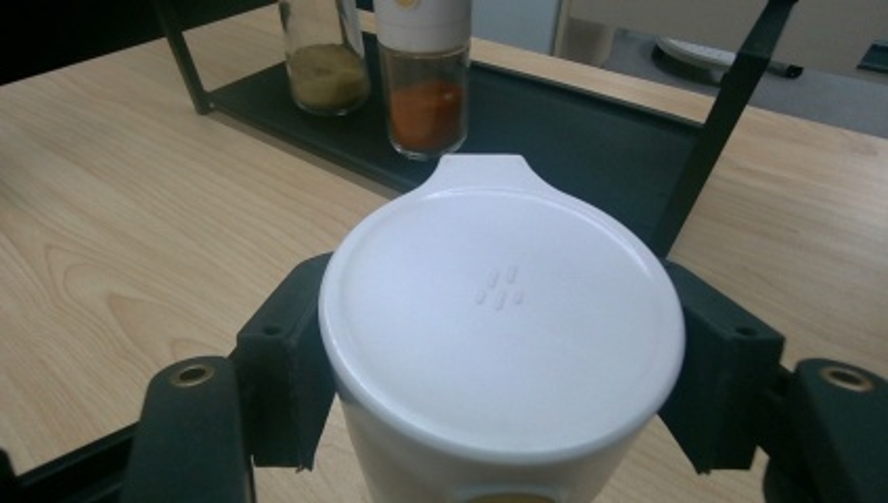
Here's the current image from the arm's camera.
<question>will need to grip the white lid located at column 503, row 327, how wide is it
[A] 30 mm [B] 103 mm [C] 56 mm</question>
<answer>C</answer>
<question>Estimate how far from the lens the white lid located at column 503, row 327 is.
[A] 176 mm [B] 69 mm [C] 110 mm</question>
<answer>B</answer>
